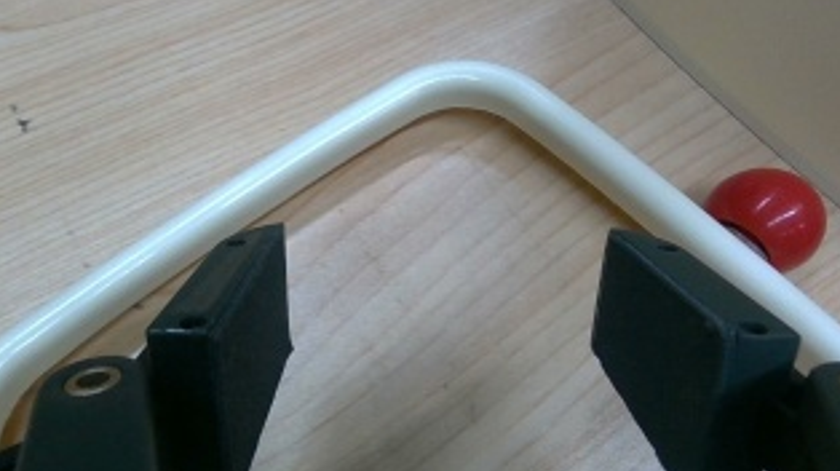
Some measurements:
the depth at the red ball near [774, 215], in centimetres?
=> Close to 12.7 cm.
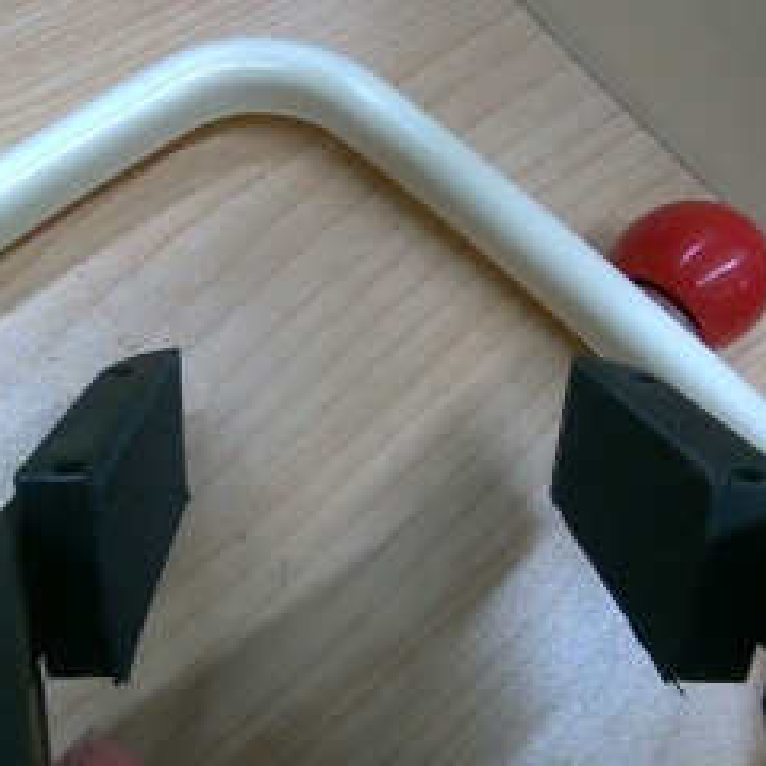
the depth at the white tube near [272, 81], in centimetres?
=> Close to 11.4 cm.
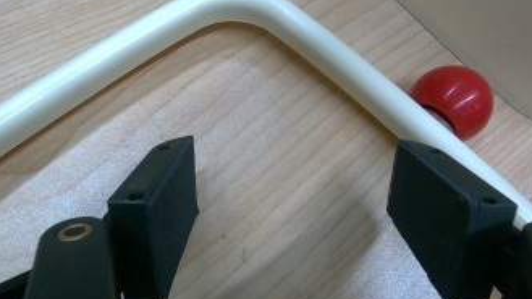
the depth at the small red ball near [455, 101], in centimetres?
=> Close to 10.6 cm.
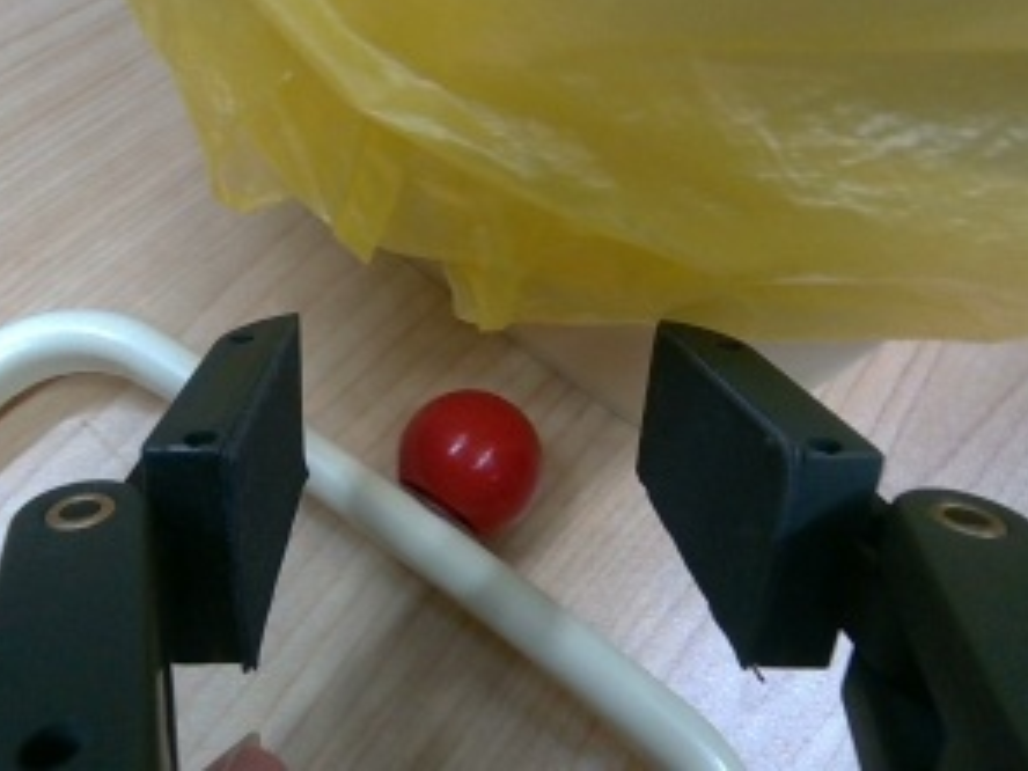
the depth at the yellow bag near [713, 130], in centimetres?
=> Close to 6.6 cm.
